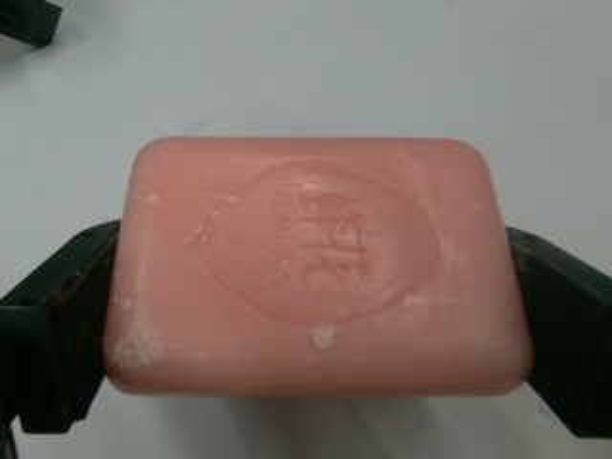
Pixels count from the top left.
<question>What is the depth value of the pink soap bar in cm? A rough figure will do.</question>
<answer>7</answer>
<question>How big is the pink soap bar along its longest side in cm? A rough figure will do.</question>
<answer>7</answer>
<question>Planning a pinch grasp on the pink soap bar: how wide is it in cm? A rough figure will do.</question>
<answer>5</answer>
